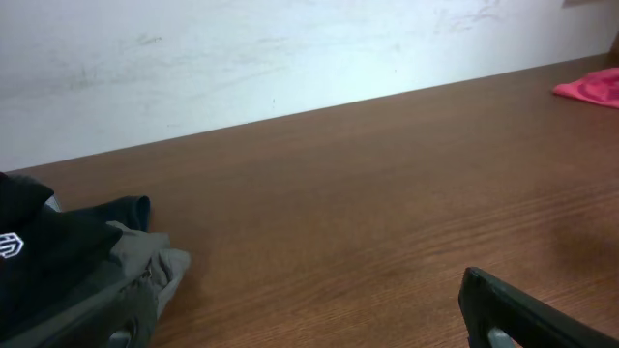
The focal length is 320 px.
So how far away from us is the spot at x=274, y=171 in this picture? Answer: approx. 17.9 inches
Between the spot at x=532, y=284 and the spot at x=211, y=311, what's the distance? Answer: approx. 10.9 inches
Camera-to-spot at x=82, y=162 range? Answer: approx. 20.7 inches
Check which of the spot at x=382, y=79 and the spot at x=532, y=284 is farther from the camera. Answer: the spot at x=382, y=79
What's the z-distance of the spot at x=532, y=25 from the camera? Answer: approx. 27.7 inches
